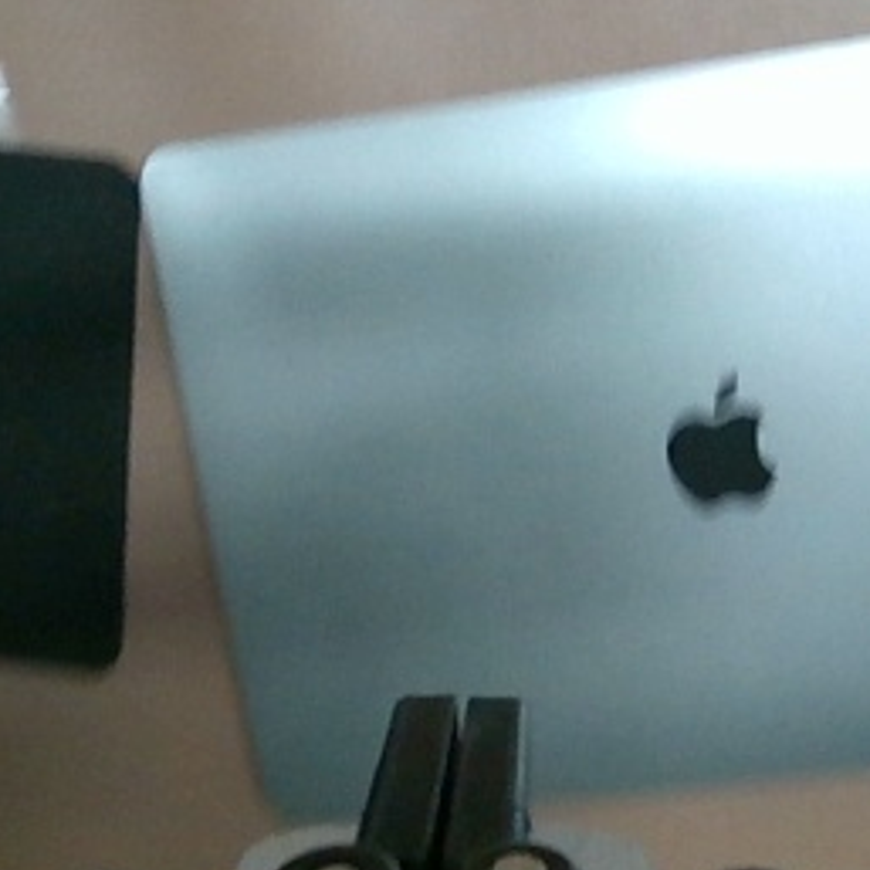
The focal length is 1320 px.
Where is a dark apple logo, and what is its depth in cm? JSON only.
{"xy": [719, 465], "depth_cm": 37.9}
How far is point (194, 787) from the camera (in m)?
0.411
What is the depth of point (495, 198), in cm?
37.2
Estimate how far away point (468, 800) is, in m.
0.134
